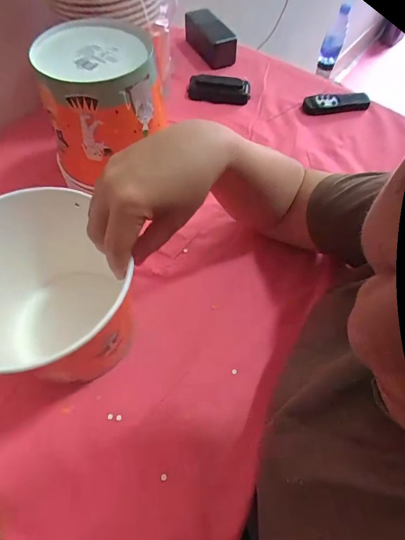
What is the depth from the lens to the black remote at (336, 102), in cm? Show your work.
Edge pixels: (301, 105), (370, 102)
True size across the line of sight ≈ 11.9 cm
Size in the image = √((370 - 301)² + (105 - 102)²) = 69 px
Focal length ≈ 330 px
Distance from the camera = focal length · true size / size in the image = 330 · 11.9 / 69 = 56.9 cm
